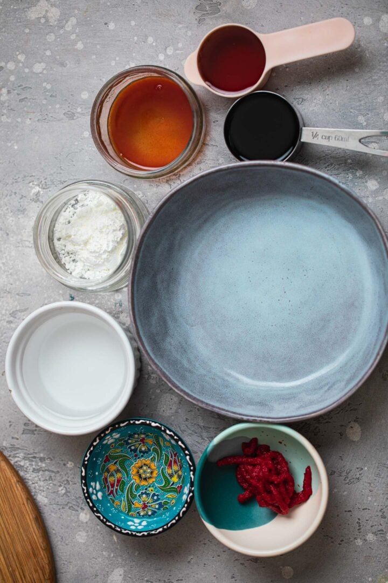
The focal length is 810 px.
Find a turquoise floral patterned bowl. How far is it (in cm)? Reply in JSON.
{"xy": [138, 476], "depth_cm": 56.3}
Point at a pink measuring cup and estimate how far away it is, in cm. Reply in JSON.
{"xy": [281, 48], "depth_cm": 53.3}
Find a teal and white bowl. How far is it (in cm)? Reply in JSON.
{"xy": [249, 515], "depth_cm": 54.6}
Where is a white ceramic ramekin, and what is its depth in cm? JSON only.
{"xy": [71, 368], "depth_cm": 56.5}
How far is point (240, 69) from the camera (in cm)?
54.7
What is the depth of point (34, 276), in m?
0.580
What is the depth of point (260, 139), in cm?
53.7
